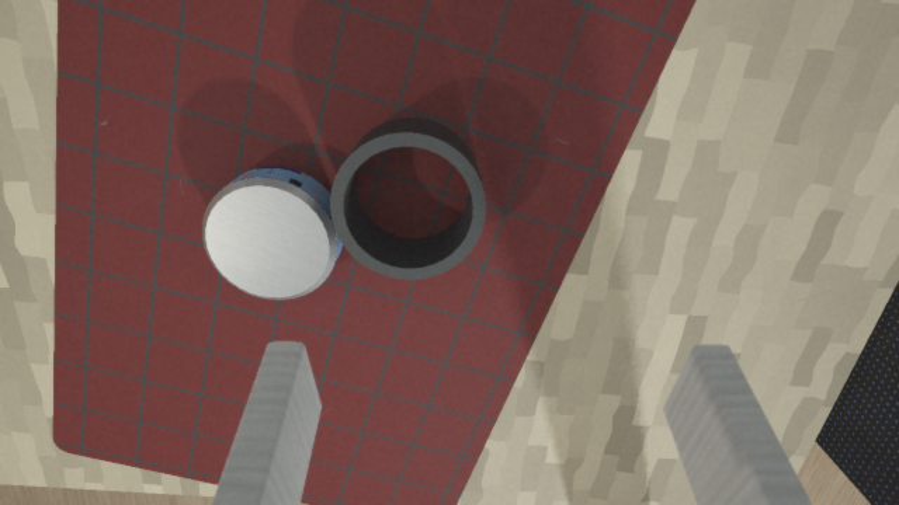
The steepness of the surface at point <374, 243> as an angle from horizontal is 90°.
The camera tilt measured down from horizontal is 65°.
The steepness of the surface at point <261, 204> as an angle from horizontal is 0°.
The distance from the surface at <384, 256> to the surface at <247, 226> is 0.086 meters.
